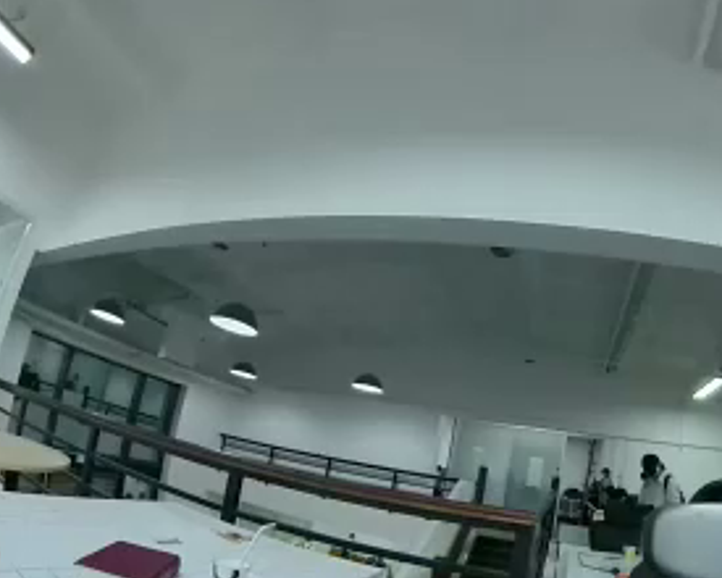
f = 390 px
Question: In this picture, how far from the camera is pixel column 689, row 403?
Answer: 4.025 meters

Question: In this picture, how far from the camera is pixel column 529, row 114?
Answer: 1.839 meters

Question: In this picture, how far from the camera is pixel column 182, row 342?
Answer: 6.766 meters

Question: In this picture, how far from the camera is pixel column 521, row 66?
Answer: 2.014 meters

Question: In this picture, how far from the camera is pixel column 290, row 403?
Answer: 7.247 meters

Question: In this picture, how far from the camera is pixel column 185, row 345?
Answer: 6.798 meters

